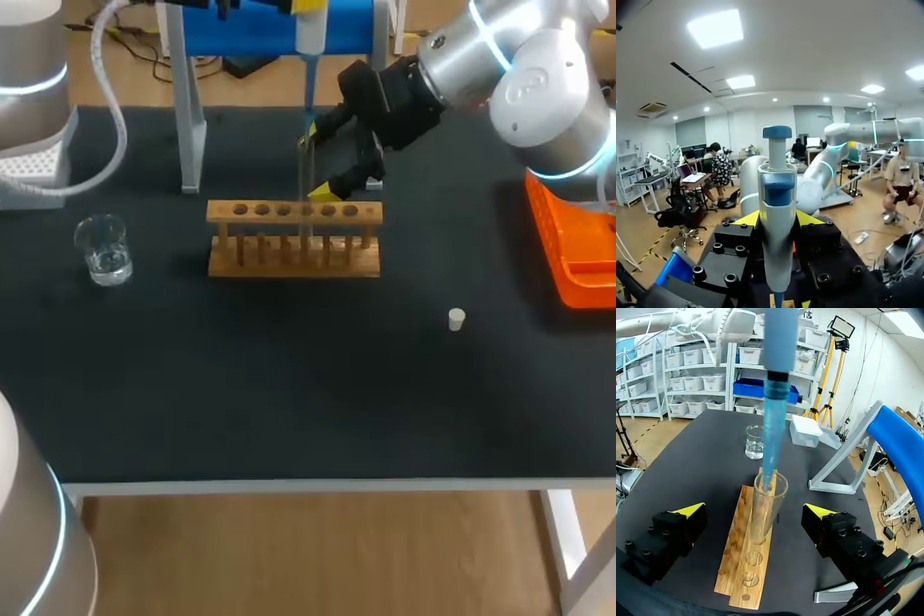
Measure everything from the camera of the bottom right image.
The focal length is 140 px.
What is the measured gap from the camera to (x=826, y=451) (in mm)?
500

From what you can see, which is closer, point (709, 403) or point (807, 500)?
point (807, 500)

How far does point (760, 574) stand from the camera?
0.123 meters

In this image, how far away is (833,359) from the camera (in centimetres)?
149.5

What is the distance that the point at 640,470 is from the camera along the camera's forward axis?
0.704 m

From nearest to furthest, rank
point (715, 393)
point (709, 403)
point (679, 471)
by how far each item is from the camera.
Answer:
point (679, 471) → point (715, 393) → point (709, 403)

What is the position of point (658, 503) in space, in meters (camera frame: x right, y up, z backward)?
(-0.257, -0.103, -0.226)

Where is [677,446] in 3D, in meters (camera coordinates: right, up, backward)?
(-0.307, 0.050, -0.377)

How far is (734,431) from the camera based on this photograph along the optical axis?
0.497 m

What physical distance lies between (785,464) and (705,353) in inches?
72.41

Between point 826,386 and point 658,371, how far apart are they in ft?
9.761

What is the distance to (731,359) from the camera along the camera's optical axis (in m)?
1.280

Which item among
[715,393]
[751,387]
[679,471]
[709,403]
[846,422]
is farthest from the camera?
[846,422]

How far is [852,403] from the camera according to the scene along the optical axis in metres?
1.978

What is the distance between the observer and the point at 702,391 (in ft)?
5.142

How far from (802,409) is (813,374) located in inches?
24.11

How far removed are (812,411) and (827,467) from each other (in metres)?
1.482

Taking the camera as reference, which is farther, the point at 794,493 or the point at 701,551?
the point at 794,493

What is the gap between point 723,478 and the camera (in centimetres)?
32.8

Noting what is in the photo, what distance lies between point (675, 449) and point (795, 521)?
414 mm

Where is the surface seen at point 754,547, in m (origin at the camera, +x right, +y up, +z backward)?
(-0.017, -0.112, -0.150)

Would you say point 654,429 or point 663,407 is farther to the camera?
point 663,407

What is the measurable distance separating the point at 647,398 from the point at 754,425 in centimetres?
310.4
